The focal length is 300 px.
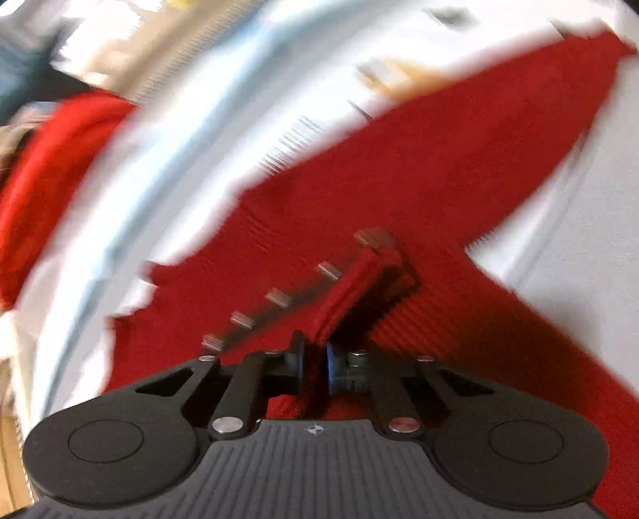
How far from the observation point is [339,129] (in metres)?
0.273

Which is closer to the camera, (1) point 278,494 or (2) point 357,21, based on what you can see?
(1) point 278,494

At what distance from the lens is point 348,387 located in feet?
0.298

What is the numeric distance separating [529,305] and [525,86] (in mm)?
201

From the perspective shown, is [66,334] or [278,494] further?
[66,334]

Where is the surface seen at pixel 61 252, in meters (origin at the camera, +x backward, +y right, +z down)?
(-0.481, -0.565, -0.037)

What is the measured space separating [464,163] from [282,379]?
0.629 ft

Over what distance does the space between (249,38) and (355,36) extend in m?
0.229

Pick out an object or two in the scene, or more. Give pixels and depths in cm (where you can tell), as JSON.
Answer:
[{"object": "sheet", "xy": [579, 224]}, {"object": "knitted garment", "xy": [459, 160], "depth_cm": 19.2}]

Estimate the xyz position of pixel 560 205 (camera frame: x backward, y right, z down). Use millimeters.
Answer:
(-155, 171, -45)

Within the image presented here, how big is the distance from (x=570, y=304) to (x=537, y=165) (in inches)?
4.10

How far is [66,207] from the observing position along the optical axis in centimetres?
44.8

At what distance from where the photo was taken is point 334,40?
0.357 metres

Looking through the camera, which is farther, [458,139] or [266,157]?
[266,157]

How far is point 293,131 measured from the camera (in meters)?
0.307

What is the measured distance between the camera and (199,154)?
1.285 feet

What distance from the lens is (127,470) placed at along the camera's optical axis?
37mm

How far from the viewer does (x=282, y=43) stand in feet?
1.269
